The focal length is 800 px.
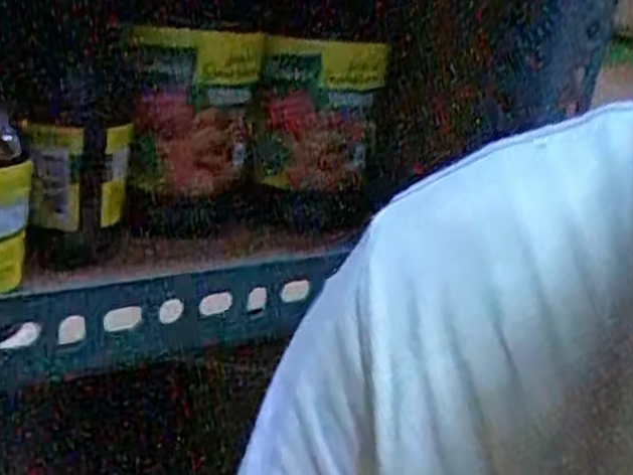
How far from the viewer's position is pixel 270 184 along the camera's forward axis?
1.372 feet

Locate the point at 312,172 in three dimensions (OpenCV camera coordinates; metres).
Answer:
(-0.002, -0.035, 0.429)

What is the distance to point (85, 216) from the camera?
0.35 m

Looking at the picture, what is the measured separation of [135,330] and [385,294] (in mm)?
129

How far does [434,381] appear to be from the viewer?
18.6 cm

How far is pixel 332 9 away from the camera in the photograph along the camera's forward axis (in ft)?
1.29

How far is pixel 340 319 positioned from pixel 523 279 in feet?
0.17

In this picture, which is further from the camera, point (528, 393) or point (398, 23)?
point (398, 23)

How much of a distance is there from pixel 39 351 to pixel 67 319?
0.057 feet

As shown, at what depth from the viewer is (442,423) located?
7.23 inches

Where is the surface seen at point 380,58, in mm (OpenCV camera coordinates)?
(34, -95, 425)

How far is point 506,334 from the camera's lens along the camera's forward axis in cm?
18.3

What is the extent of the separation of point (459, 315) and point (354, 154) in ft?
0.85

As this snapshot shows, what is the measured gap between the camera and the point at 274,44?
14.99 inches

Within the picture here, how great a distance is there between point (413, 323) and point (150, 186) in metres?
0.21

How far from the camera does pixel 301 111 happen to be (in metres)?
0.41

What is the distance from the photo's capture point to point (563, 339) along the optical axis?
0.18 m

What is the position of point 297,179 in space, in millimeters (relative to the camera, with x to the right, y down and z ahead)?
(-10, -31, 425)

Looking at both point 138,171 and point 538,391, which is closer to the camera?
point 538,391

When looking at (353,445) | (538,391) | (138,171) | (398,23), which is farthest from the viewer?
(398,23)

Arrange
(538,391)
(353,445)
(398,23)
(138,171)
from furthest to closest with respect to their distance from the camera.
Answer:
(398,23)
(138,171)
(353,445)
(538,391)

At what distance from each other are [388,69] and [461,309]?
0.26 meters

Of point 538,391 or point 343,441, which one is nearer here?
point 538,391
